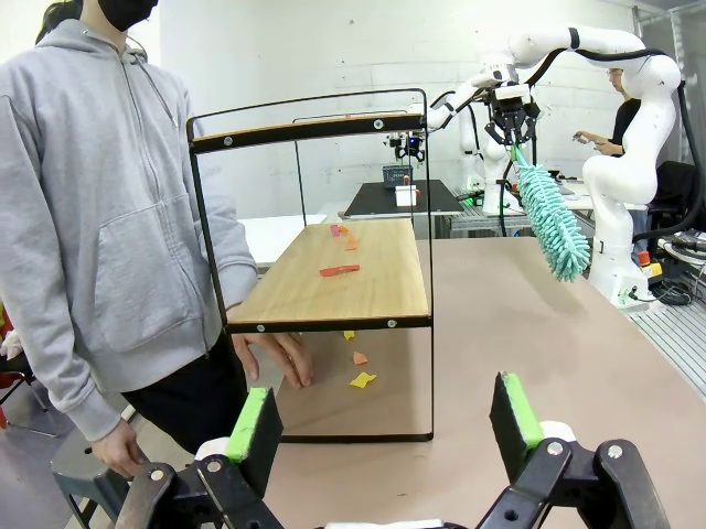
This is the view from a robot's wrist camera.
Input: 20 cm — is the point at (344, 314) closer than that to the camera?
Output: No
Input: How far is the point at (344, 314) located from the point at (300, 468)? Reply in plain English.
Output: Just about 17.5 cm.
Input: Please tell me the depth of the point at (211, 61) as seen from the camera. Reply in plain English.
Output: The point at (211, 61) sits about 238.0 cm away.
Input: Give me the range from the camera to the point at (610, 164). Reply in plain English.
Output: It's roughly 84.1 cm from the lens.
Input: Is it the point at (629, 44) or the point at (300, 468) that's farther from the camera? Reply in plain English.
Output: Farther: the point at (629, 44)
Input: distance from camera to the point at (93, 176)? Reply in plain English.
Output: About 39.4 cm from the camera.
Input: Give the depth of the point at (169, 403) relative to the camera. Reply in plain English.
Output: The camera is 56.6 cm from the point at (169, 403).
